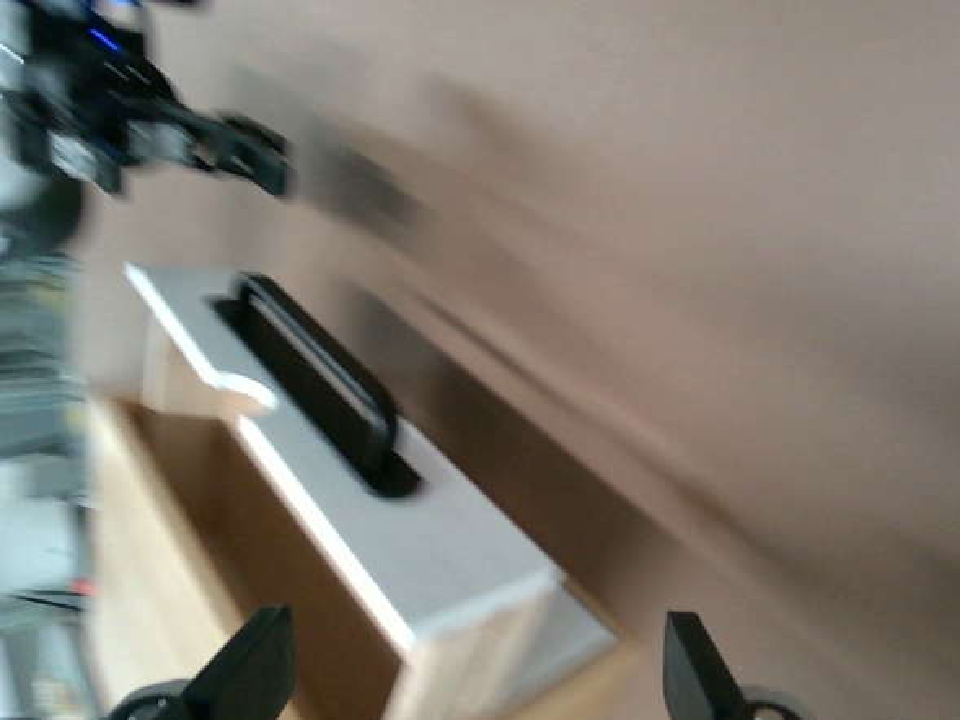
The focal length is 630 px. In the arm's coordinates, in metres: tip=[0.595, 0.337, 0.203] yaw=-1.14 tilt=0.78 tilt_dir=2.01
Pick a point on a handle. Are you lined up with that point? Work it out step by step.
Handle: at (284, 341)
Where the gripper would land if it went straight down: (793, 474)
Error right in the picture: about -0.218 m
Error up in the picture: about 0.067 m
Picture right, in the arm's axes = (cos(yaw), sin(yaw)) = (cos(-1.14), sin(-1.14)) = (0.418, -0.909)
Picture up, in the arm's axes = (-sin(yaw), cos(yaw)) = (0.909, 0.418)
Move = error right * picture right + error up * picture up = -0.218 * (0.418, -0.909) + 0.067 * (0.909, 0.418) = (-0.030, 0.226) m
New position = tip + move = (0.595, 0.337) + (-0.030, 0.226) = (0.565, 0.563) m
Distance to move = sqrt((-0.030)^2 + 0.226^2) = 0.228 m
Lined up (within 0.02 m)? 0.228 >= 0.02, so no
